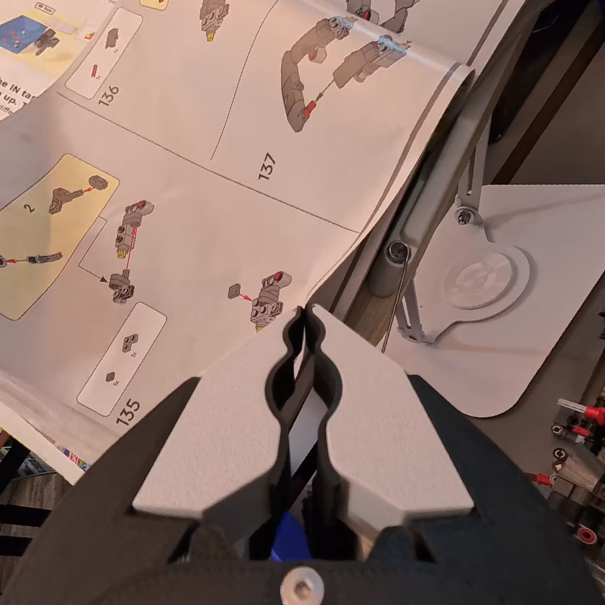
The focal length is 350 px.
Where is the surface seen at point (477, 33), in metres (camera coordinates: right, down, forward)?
(0.075, -0.112, 0.167)

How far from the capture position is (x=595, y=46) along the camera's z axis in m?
0.41

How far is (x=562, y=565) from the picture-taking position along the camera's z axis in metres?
0.05

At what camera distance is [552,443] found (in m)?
0.23

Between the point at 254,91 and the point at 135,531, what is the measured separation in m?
0.18

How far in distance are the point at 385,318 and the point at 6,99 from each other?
24.4 centimetres

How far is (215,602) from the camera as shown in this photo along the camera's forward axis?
0.141ft

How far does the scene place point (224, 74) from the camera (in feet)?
0.58

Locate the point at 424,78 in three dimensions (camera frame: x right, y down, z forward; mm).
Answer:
(51, -90, 159)

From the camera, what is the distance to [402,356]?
1.134 ft

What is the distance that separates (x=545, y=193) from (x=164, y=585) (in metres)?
0.41

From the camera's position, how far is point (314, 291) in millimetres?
148

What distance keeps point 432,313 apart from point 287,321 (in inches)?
10.42

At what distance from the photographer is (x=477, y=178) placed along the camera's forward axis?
0.33 m

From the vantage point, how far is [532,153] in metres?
0.39

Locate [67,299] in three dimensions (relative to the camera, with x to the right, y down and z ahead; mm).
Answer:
(-105, 1, 160)
